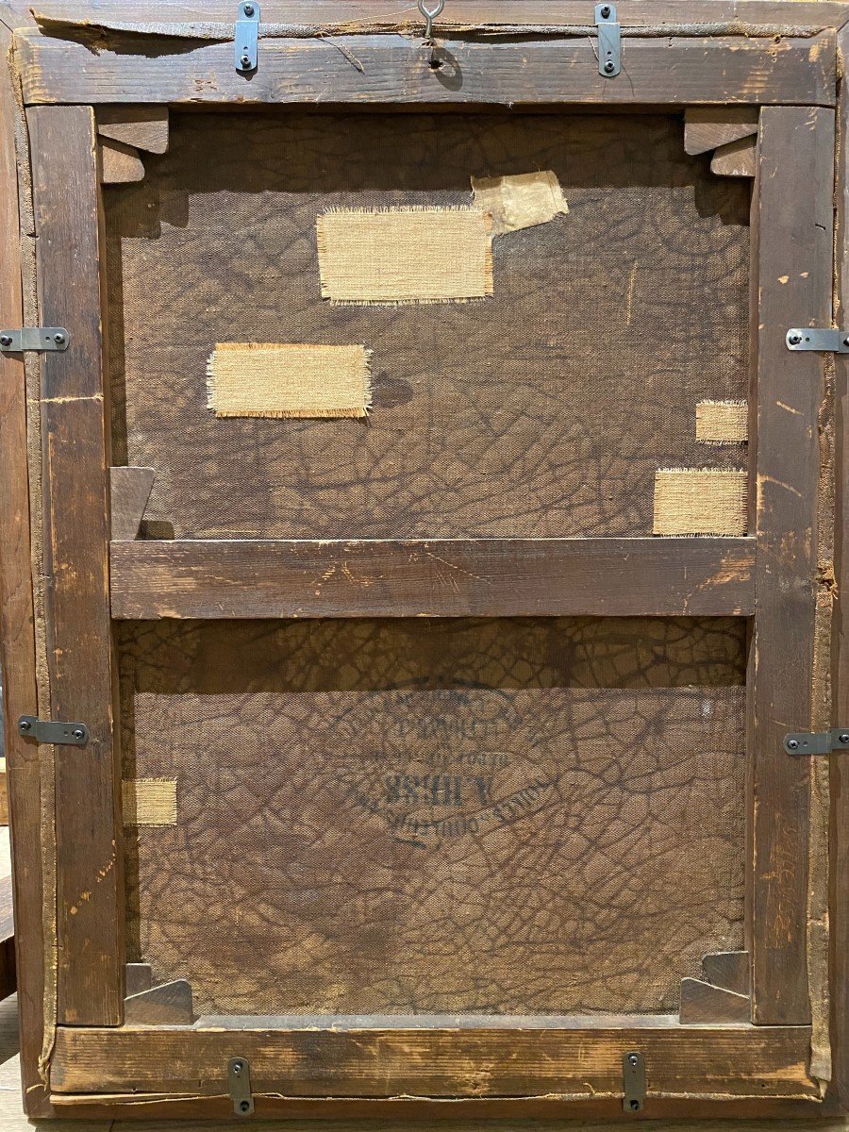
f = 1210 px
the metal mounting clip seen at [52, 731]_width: 1.5 centimetres
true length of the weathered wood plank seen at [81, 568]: 64.7 centimetres
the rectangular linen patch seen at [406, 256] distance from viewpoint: 86.3 centimetres
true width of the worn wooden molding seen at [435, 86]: 4.3 centimetres
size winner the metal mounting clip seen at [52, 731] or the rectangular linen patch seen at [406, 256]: The rectangular linen patch
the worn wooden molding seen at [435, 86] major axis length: 56.3 centimetres
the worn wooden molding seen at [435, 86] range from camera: 83.9 centimetres
